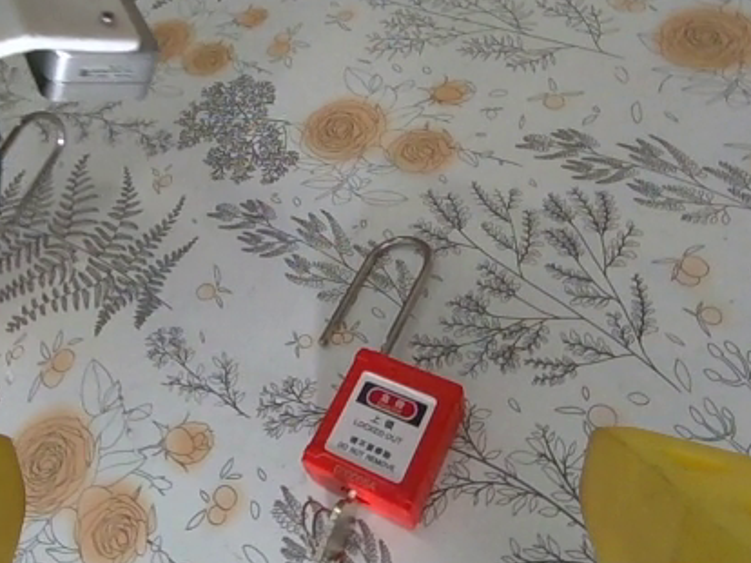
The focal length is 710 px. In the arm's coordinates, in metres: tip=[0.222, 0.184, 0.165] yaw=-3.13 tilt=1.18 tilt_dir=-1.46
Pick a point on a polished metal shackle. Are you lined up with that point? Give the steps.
Polished metal shackle: pixel (376, 291)
Spot straight below the gripper: below the image
Gap right in the image: about -0.002 m
Gap up in the image: about 0.126 m
Image right, in the arm's axes = (cos(yaw), sin(yaw)) = (cos(-3.13), sin(-3.13)) = (-1.000, -0.012)
Image up, in the arm's axes = (-sin(yaw), cos(yaw)) = (0.012, -1.000)
Move = gap right * image right + gap up * image up = -0.002 * (-1.000, -0.012) + 0.126 * (0.012, -1.000) = (0.004, -0.126) m
Goal = tip + move = (0.222, 0.184) + (0.004, -0.126) = (0.226, 0.058) m
Length of the move = sqrt(0.004^2 + (-0.126)^2) = 0.126 m
Lined up (within 0.02 m)? 0.126 >= 0.02, so no
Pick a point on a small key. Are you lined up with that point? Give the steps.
Small key: pixel (338, 534)
Spot straight below the gripper: below the image
Gap right in the image: about -0.023 m
Gap up in the image: about 0.034 m
Image right, in the arm's axes = (cos(yaw), sin(yaw)) = (cos(-3.13), sin(-3.13)) = (-1.000, -0.012)
Image up, in the arm's axes = (-sin(yaw), cos(yaw)) = (0.012, -1.000)
Move = gap right * image right + gap up * image up = -0.023 * (-1.000, -0.012) + 0.034 * (0.012, -1.000) = (0.023, -0.034) m
Goal = tip + move = (0.222, 0.184) + (0.023, -0.034) = (0.245, 0.150) m
Length of the move = sqrt(0.023^2 + (-0.034)^2) = 0.041 m
Lined up (within 0.02 m)? 0.041 >= 0.02, so no
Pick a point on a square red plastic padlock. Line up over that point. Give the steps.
Square red plastic padlock: pixel (385, 438)
Spot straight below the gripper: below the image
Gap right in the image: about -0.002 m
Gap up in the image: about 0.057 m
Image right, in the arm's axes = (cos(yaw), sin(yaw)) = (cos(-3.13), sin(-3.13)) = (-1.000, -0.012)
Image up, in the arm's axes = (-sin(yaw), cos(yaw)) = (0.012, -1.000)
Move = gap right * image right + gap up * image up = -0.002 * (-1.000, -0.012) + 0.057 * (0.012, -1.000) = (0.003, -0.057) m
Goal = tip + move = (0.222, 0.184) + (0.003, -0.057) = (0.225, 0.127) m
Length of the move = sqrt(0.003^2 + (-0.057)^2) = 0.057 m
Already lined up (within 0.02 m)? 0.057 >= 0.02, so no
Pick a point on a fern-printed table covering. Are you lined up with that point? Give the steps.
Fern-printed table covering: pixel (579, 0)
Spot straight below the gripper: below the image
Gap right in the image: about 0.119 m
Gap up in the image: about 0.280 m
Image right, in the arm's axes = (cos(yaw), sin(yaw)) = (cos(-3.13), sin(-3.13)) = (-1.000, -0.012)
Image up, in the arm's axes = (-sin(yaw), cos(yaw)) = (0.012, -1.000)
Move = gap right * image right + gap up * image up = 0.119 * (-1.000, -0.012) + 0.280 * (0.012, -1.000) = (-0.116, -0.281) m
Goal = tip + move = (0.222, 0.184) + (-0.116, -0.281) = (0.106, -0.097) m
Length of the move = sqrt((-0.116)^2 + (-0.281)^2) = 0.304 m
Lined up (within 0.02 m)? 0.304 >= 0.02, so no
